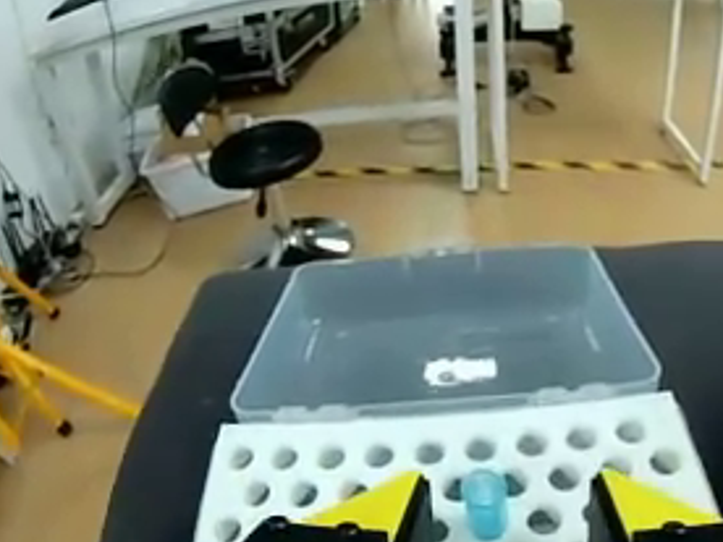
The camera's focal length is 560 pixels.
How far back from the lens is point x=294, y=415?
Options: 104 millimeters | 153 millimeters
153 millimeters
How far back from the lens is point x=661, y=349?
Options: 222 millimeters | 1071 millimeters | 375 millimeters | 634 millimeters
222 millimeters
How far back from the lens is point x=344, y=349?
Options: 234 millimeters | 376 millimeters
234 millimeters
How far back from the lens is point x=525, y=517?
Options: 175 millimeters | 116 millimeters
116 millimeters
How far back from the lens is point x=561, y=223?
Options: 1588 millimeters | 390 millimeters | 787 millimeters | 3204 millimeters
1588 millimeters
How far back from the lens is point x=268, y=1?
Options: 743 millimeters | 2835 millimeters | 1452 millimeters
1452 millimeters
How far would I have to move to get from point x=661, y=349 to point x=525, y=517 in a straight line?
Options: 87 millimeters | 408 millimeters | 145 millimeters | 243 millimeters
145 millimeters
